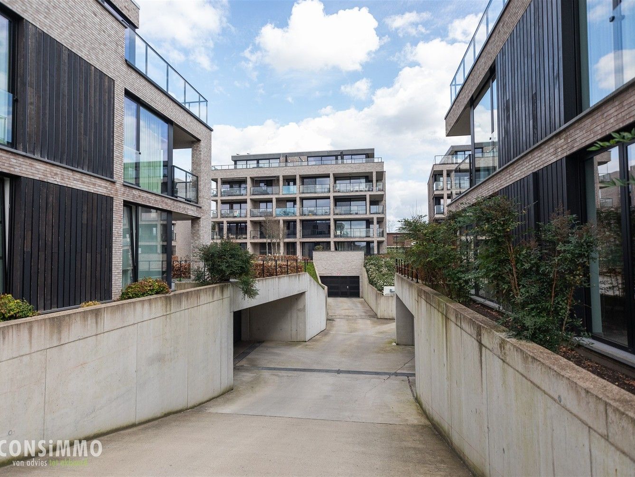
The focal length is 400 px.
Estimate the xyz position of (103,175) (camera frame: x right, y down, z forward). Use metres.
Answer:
(-5.69, -1.67, 10.44)

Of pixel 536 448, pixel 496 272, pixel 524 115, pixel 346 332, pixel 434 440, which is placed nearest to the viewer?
pixel 536 448

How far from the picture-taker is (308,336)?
70.6ft

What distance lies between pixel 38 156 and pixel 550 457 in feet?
32.5

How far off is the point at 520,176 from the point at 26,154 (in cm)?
1069

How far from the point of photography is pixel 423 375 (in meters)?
10.2

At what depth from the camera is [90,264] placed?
9774mm

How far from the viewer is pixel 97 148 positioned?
10263 mm

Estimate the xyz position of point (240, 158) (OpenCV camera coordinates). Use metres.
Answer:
(-9.95, -10.37, 51.57)

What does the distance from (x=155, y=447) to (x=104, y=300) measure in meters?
5.57

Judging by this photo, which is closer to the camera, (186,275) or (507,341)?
(507,341)

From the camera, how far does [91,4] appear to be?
10051mm

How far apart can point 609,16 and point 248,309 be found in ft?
59.8

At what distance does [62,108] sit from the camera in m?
9.02

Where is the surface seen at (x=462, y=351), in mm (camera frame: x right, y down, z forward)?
(2293, 1784, 6449)

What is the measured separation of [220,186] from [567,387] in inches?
1824

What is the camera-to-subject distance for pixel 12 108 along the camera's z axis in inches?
309

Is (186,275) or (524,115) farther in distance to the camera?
(186,275)

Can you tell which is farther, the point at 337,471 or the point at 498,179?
the point at 498,179

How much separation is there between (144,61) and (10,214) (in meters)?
7.24

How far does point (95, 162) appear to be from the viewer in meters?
10.1

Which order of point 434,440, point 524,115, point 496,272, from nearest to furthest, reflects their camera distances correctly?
point 496,272, point 434,440, point 524,115

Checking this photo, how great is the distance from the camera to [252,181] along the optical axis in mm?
47247
